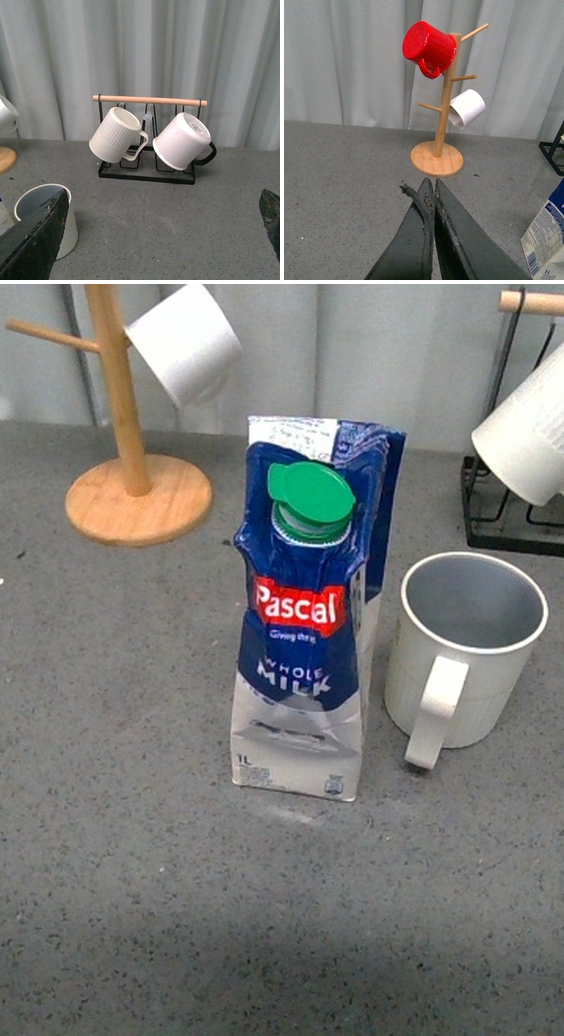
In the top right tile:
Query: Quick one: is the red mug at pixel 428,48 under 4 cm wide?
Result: No.
